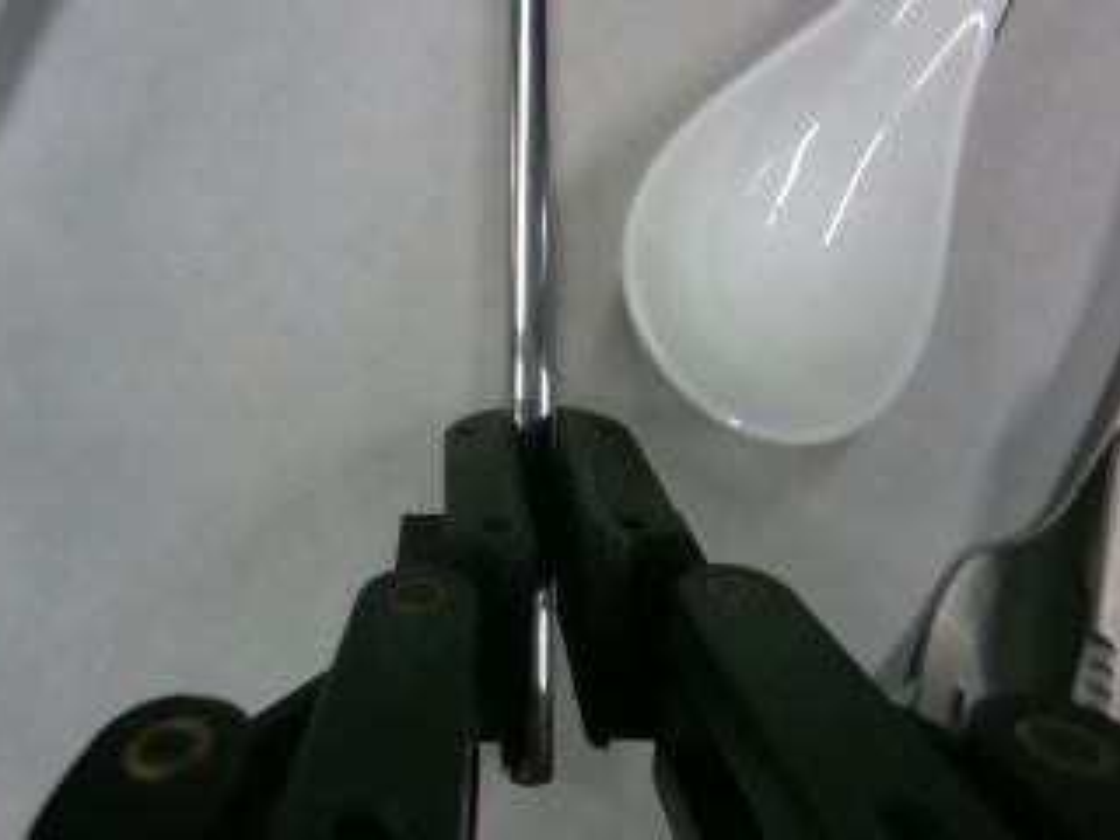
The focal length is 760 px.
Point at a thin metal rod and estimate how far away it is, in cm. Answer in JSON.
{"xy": [523, 120], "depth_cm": 11.0}
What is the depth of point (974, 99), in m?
0.112
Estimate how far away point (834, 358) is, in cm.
9.8
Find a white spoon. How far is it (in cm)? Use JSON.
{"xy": [785, 236], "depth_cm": 10.2}
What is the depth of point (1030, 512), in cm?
11.4
